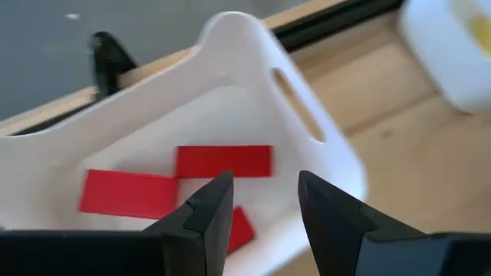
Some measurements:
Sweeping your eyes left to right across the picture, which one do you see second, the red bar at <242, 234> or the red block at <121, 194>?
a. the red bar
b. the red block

a

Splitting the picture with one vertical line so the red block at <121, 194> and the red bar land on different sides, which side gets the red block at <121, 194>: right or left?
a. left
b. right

a

